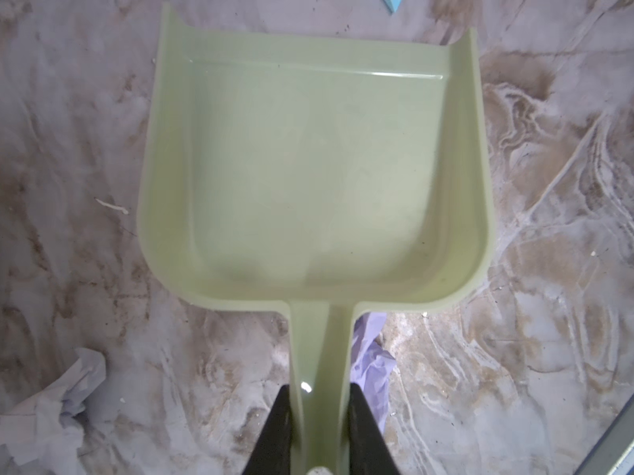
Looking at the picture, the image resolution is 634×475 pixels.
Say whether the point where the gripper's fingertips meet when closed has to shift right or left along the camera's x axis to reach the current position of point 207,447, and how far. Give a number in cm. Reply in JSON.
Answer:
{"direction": "left", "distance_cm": 6.8}

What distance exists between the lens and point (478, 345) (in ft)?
0.490

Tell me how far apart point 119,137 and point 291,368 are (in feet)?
0.475

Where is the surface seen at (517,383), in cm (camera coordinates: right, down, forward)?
(11.6, 7.9, 15.1)

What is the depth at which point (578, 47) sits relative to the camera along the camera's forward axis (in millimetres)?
132

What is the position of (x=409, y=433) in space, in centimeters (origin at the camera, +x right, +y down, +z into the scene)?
(5.6, 11.1, 15.7)

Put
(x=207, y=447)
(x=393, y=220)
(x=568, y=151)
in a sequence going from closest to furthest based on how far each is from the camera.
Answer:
(x=393, y=220) → (x=568, y=151) → (x=207, y=447)

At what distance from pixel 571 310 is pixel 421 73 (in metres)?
0.143

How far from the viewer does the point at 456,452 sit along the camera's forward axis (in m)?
0.157

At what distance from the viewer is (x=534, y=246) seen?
5.61 inches

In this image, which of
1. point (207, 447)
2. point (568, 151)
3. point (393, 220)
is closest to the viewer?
point (393, 220)

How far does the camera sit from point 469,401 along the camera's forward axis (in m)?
0.153

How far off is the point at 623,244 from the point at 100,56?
0.286 meters

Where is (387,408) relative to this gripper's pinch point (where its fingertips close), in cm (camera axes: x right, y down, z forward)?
(4.0, 3.3, 5.2)

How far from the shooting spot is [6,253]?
0.500ft

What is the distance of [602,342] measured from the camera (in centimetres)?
14.7

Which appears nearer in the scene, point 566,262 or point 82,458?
point 566,262

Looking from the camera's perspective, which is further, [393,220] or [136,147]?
[136,147]

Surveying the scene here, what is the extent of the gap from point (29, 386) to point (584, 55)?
352 mm

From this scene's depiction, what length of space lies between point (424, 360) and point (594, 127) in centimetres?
14.1

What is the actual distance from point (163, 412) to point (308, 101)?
0.608 ft

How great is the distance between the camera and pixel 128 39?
138 millimetres

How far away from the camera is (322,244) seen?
0.372ft

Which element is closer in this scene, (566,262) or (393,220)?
(393,220)

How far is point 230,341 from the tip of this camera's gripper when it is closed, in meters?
0.079

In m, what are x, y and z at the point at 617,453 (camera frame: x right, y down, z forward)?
(0.181, 0.121, 0.154)

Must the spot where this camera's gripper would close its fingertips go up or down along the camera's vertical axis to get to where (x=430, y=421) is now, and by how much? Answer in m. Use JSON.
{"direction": "down", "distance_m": 0.048}
